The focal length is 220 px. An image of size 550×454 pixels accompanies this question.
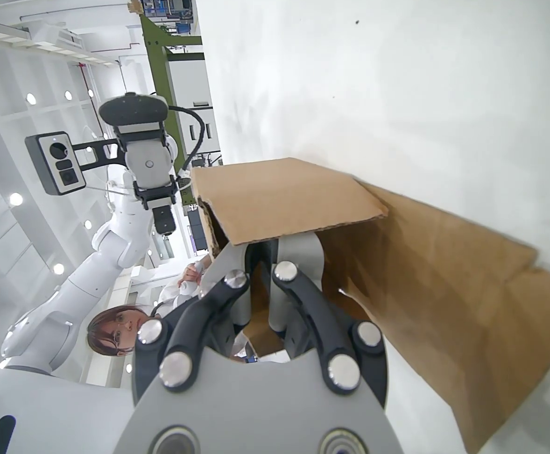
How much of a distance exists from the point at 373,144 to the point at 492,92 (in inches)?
1.78

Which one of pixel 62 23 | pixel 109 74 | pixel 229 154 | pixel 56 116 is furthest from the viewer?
pixel 109 74

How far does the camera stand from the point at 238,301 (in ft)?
0.26

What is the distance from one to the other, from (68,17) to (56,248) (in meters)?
4.66

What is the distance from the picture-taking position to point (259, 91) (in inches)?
8.59

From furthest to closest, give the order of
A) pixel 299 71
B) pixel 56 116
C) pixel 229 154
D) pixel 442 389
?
pixel 56 116 → pixel 229 154 → pixel 299 71 → pixel 442 389

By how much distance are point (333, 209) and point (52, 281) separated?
6.11 m

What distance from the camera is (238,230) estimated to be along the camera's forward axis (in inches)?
3.01

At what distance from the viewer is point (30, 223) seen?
3.79 m

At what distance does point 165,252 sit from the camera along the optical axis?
6.09 metres

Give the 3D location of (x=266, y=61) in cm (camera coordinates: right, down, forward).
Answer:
(-0.8, -14.2, 18.0)

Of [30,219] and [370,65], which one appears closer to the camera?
[370,65]

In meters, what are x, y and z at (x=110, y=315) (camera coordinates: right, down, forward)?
(-0.678, 0.364, 0.872)

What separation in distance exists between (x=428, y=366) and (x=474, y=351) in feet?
0.09

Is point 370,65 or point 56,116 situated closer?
point 370,65

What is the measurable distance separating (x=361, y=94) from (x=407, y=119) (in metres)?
0.03

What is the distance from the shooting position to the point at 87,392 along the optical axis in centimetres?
36.2

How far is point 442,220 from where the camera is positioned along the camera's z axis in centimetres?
7.1

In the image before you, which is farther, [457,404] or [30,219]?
[30,219]

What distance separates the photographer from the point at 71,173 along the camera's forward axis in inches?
9.08

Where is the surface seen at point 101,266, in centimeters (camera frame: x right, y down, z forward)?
(-40.8, 9.4, 49.5)

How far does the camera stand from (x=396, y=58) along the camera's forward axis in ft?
0.23

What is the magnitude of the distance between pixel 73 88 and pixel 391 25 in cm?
839.0
